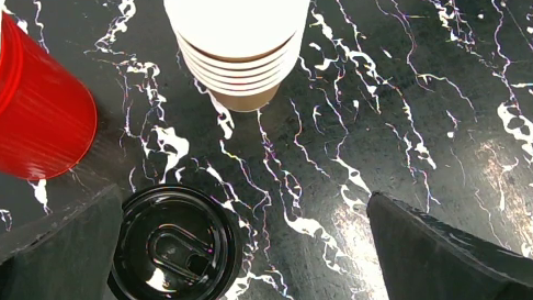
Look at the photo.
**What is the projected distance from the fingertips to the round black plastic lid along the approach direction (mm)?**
50 millimetres

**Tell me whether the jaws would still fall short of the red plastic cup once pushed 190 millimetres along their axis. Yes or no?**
no

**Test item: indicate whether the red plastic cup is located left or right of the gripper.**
left

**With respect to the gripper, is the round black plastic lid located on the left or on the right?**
left

